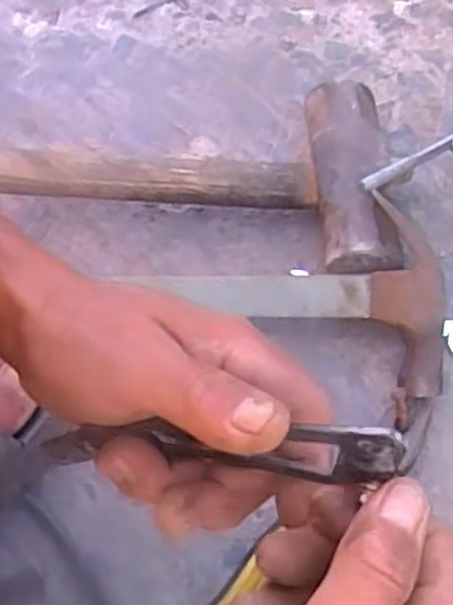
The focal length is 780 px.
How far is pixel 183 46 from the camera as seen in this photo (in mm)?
651

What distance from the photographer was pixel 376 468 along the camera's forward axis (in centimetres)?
25.2

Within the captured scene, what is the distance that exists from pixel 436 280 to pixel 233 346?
0.218 meters

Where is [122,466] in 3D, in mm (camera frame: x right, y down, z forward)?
(-40, 64, 309)

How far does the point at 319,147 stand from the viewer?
0.522 metres

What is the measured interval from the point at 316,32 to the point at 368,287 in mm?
261

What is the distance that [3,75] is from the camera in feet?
2.176

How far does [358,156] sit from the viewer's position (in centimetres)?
51.1

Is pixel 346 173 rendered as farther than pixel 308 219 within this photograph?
No

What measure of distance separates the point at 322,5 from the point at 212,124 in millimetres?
145

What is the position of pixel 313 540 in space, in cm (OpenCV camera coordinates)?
(3.1, 8.2, 26.5)

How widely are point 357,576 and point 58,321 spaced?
0.139 m

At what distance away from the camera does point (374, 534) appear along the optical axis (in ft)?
0.743

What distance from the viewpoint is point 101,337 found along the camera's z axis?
0.909 ft

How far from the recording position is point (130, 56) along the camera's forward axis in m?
0.654

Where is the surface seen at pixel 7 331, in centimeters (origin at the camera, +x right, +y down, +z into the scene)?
(-8.3, 1.1, 31.0)

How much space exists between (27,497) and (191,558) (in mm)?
110

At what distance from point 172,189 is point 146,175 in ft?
0.065

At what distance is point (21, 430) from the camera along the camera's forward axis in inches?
19.84
